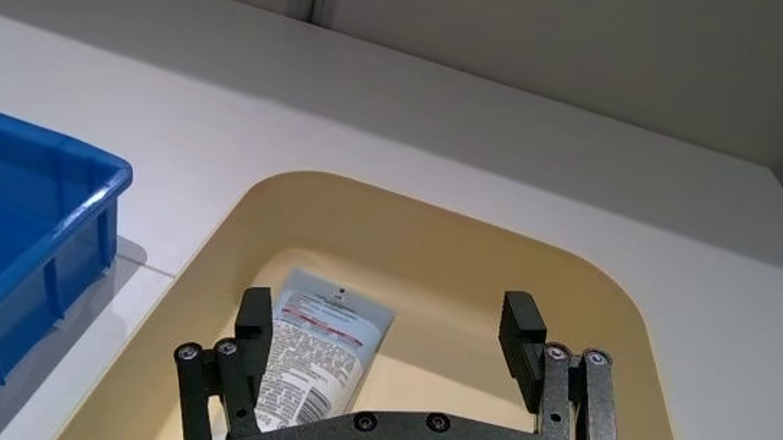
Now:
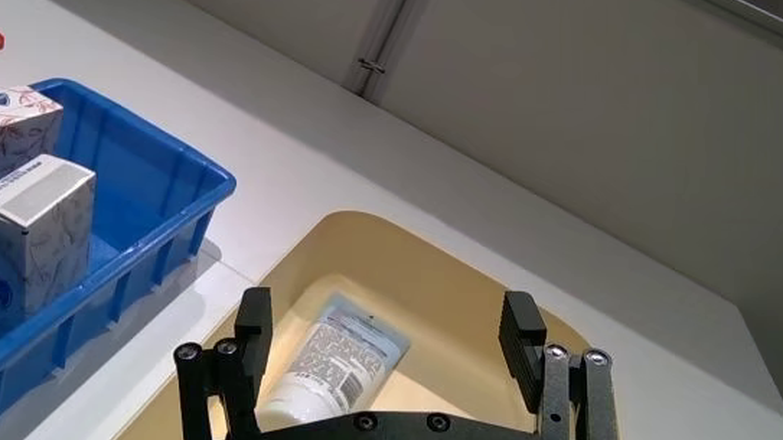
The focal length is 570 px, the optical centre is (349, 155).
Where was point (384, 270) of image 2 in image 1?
[346, 233]
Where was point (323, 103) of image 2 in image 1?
[265, 39]
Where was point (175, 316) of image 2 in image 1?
[86, 354]
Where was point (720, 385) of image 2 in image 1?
[766, 270]
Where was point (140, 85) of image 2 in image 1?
[35, 66]
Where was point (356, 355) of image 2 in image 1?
[320, 358]
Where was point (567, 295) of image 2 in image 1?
[577, 203]
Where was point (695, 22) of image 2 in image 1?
out of view
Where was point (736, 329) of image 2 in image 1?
[772, 197]
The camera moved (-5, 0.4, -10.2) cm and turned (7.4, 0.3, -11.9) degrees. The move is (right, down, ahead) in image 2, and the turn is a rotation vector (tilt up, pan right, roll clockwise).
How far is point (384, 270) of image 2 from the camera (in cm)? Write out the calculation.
Match in image 1: (346, 233)
Lens distortion: small
Corrected for the turn = (346, 233) rotated by (-7.4, -0.3, 11.9) degrees = (319, 307)
Disparity in x = 319 - 384 = -65 px
Pixels from centre = 319 - 349 = -30 px
Depth = (focal length · move right - pixels from centre · move ahead) / disparity = (570 · (-5) - (-30) · (-10.2)) / (-65) = (-2850 - 306) / (-65) = -3156 / (-65) = 48.6 cm
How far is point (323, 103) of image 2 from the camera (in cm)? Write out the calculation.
Match in image 1: (265, 39)
Lens distortion: small
Corrected for the turn = (265, 39) rotated by (-7.4, -0.3, 11.9) degrees = (281, 99)
Disparity in x = 281 - 323 = -42 px
Pixels from centre = 281 - 349 = -68 px
Depth = (focal length · move right - pixels from centre · move ahead) / disparity = (570 · (-5) - (-68) · (-10.2)) / (-42) = (-2850 - 693.6) / (-42) = -3543.6 / (-42) = 84.4 cm
